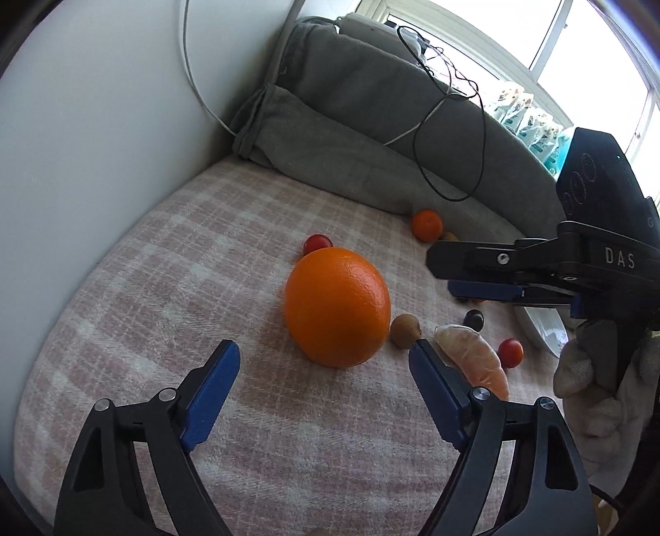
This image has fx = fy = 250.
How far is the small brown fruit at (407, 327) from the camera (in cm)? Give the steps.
Real span: about 2.7 cm
Endpoints: (392, 343), (417, 318)
Span in the image = sqrt((417 - 392)^2 + (343 - 318)^2) = 35 px
Distance = focal length * real span / span in the image = 250 * 2.7 / 35 = 19.3 cm
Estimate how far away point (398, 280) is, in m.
0.244
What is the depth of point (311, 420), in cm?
12.7
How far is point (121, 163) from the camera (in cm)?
13.2
